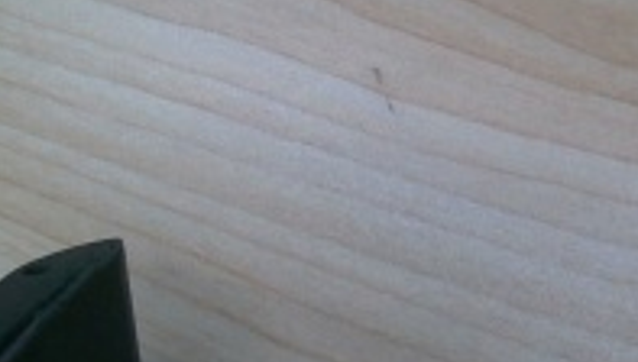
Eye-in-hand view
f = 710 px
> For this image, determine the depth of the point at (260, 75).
Looks like 11.8 centimeters.
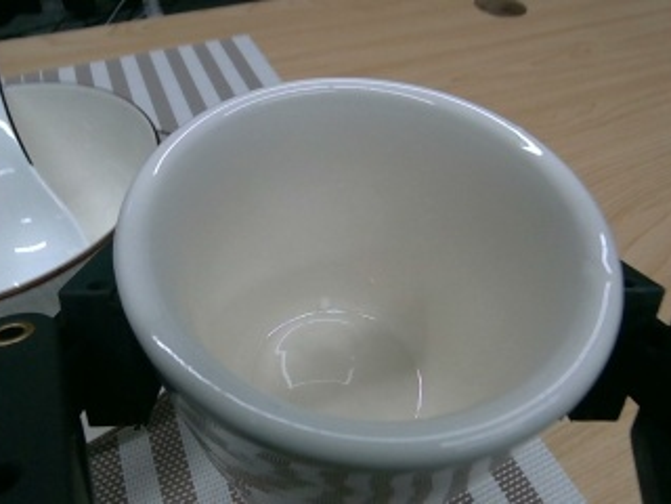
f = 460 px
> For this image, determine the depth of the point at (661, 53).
Looks like 39.6 centimeters.
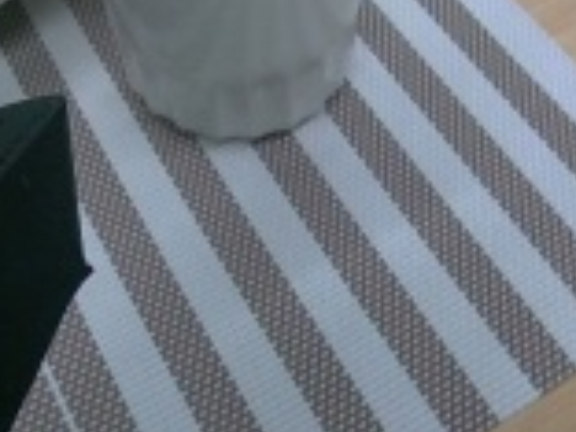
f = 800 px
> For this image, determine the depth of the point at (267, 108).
Looks like 19.7 centimeters.
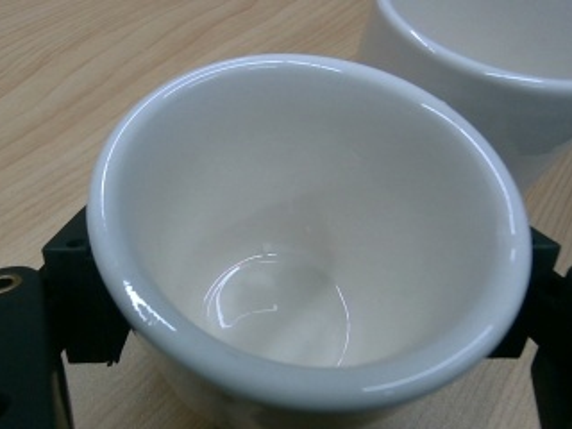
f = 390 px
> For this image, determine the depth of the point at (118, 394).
Looks like 10.0 centimeters.
